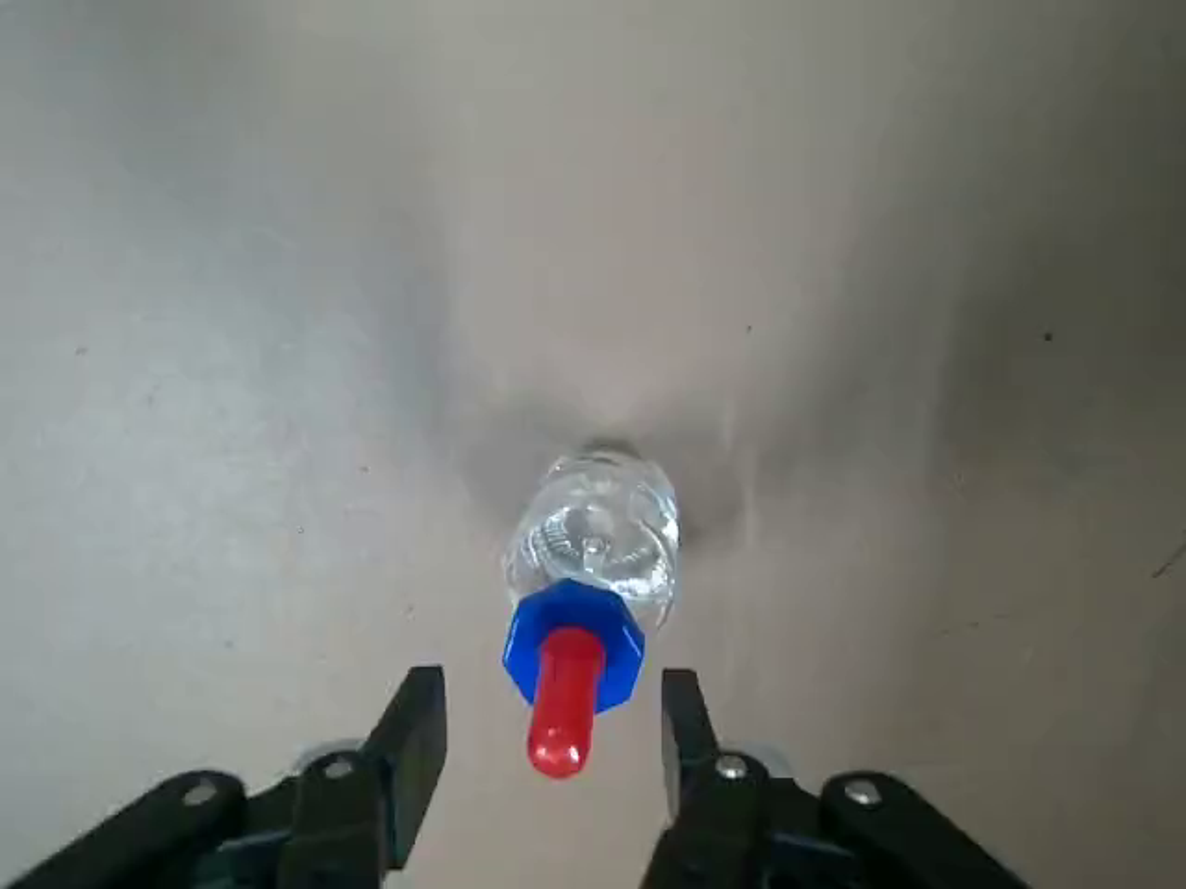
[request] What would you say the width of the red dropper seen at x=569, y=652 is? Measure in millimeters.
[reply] 13
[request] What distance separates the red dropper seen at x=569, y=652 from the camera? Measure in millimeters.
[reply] 169
